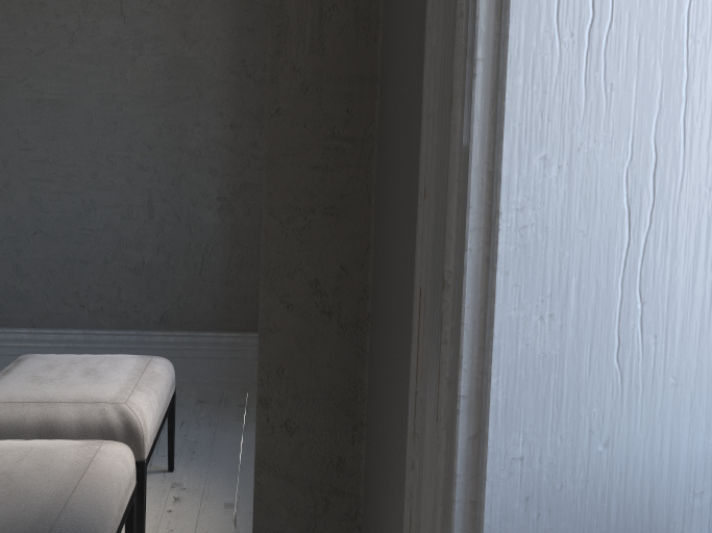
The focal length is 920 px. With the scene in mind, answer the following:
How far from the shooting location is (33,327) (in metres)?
4.63

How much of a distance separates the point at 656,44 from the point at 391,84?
757 mm

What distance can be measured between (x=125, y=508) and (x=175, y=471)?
48.3 inches

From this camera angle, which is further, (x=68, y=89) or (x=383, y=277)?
(x=68, y=89)

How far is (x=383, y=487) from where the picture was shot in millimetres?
1427

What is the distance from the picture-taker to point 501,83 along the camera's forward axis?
2.38ft

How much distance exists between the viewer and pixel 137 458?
2669 mm

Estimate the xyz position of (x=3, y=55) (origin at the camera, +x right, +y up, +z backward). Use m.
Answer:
(-1.70, 1.02, -4.45)

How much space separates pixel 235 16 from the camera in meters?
4.52

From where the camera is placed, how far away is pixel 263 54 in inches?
179

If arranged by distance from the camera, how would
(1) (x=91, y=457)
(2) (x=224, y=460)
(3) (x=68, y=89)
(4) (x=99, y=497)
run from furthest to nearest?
(3) (x=68, y=89)
(2) (x=224, y=460)
(1) (x=91, y=457)
(4) (x=99, y=497)

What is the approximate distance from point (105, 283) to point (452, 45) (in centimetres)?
407

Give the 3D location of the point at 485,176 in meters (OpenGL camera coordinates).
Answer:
(0.10, 0.07, -0.74)

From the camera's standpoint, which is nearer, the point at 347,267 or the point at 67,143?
the point at 347,267

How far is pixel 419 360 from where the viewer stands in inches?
36.3

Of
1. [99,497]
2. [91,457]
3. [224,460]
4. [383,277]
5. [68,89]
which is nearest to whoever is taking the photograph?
[383,277]

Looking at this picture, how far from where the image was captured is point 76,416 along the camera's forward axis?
2.68 metres

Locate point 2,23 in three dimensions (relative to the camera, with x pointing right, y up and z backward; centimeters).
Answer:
(-170, 117, -443)

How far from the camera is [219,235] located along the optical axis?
15.3ft

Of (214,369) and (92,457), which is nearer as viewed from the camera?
(92,457)

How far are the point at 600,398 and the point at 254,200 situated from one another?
3.97 m

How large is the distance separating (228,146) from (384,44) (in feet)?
10.2

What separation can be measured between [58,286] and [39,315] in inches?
6.9
